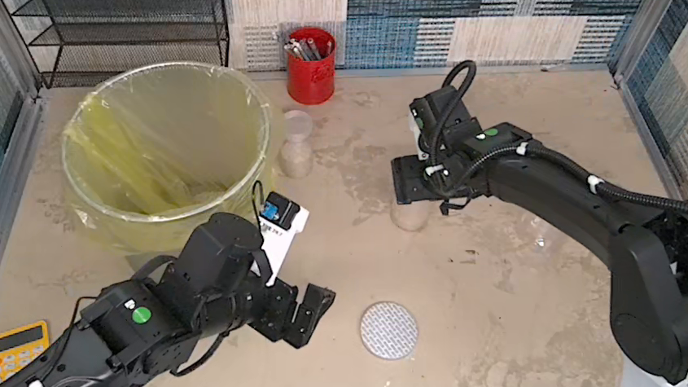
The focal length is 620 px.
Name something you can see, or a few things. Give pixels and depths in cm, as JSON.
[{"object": "patterned white jar lid", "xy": [388, 330], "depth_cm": 89.3}, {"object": "red cup with utensils", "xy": [310, 51], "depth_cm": 105.8}, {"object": "small plastic jar with rice", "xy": [295, 157], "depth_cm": 104.2}]
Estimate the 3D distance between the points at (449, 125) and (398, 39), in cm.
50.1
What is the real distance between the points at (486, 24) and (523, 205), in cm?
62.9
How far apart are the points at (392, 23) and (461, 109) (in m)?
0.472
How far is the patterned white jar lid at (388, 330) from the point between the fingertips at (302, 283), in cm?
20.9
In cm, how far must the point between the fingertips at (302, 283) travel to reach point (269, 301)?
10.5
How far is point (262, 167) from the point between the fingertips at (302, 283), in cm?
15.1
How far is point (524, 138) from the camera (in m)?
0.685
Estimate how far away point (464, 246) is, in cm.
99.1
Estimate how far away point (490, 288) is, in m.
0.947
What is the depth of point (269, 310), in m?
0.661
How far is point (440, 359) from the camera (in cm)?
87.6
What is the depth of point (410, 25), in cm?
119.7
